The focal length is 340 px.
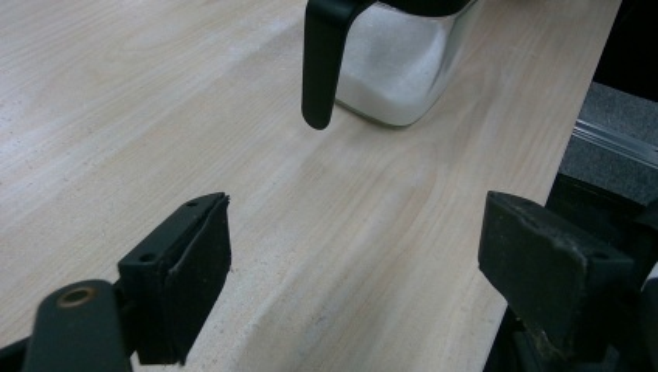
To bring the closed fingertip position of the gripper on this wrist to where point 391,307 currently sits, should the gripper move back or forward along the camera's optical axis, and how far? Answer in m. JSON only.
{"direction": "forward", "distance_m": 0.022}

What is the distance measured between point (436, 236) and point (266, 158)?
0.09m

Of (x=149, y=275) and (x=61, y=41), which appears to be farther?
(x=61, y=41)

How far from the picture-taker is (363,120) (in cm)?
19.2

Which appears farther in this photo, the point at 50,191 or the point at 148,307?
the point at 50,191

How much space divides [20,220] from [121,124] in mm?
64

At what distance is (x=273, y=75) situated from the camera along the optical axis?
0.689 ft

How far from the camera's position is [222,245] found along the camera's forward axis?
9.2 centimetres

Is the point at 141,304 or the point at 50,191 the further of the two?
the point at 50,191

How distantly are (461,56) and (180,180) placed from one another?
19.6cm

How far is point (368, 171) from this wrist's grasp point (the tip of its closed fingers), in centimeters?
6.2

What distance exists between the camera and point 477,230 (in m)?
0.16

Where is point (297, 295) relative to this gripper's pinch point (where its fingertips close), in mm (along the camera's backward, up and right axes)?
(-23, -37, -23)

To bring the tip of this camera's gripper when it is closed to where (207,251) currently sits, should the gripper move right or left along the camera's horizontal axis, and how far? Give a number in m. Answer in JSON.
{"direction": "left", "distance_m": 0.039}

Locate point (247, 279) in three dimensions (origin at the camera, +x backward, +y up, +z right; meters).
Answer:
(-0.138, -0.039, -0.034)

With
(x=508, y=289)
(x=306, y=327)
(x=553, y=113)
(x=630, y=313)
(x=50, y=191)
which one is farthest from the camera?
(x=553, y=113)

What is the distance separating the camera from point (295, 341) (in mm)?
126

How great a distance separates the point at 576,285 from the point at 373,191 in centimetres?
10.6

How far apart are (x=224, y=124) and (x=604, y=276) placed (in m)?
0.17

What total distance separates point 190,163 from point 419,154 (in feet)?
0.39

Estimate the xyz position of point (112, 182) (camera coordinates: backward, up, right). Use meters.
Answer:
(-0.161, 0.002, -0.104)

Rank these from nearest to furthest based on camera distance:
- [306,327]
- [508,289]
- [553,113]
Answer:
[508,289] < [306,327] < [553,113]

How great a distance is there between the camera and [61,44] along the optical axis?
0.22m

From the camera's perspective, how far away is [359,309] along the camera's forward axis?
0.13m

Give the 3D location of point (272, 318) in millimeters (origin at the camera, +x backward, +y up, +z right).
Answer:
(-130, -51, -22)

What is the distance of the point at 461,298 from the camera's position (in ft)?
0.46

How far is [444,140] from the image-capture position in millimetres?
187
